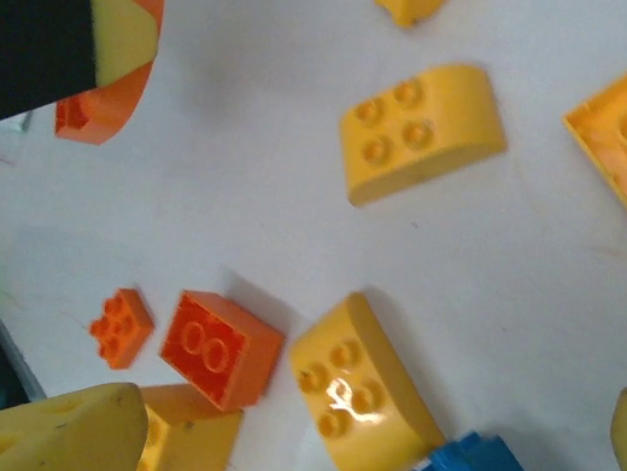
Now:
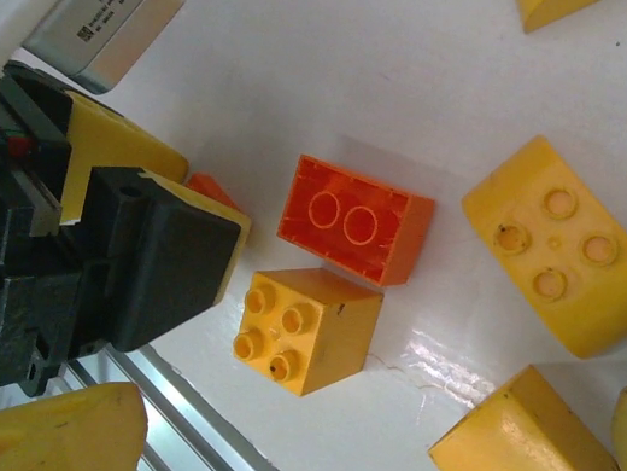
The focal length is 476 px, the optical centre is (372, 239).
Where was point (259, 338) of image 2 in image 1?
hidden
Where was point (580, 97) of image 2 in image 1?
[388, 262]
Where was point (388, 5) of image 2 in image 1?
[269, 168]
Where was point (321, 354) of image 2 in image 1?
[167, 465]
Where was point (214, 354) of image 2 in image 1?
hidden
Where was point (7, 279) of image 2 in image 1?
out of view
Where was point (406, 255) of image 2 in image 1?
[252, 382]
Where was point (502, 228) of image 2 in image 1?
[303, 374]
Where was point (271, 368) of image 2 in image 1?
out of view
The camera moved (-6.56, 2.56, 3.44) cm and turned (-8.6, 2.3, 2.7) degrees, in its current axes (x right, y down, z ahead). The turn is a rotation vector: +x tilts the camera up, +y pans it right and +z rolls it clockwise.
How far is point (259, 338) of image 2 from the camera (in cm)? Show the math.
Match in image 1: hidden, so can't triangulate
Depth by eye ≈ 15.7 cm
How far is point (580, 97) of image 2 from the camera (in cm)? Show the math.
Match in image 1: (388, 262)
Lens distortion: small
Without the rotation = (388, 262) rotated by (8.6, -2.3, -2.7) degrees = (368, 190)
Disparity in x = 368 - 580 = -212 px
Pixels from centre = 368 - 372 = -4 px
Depth = (focal length * move right - pixels from centre * move ahead) / disparity = (476 * (-6.56) - (-4) * 3.44) / (-212) = (-3122.56 - (-13.76)) / (-212) = -3108.8 / (-212) = 14.7 cm
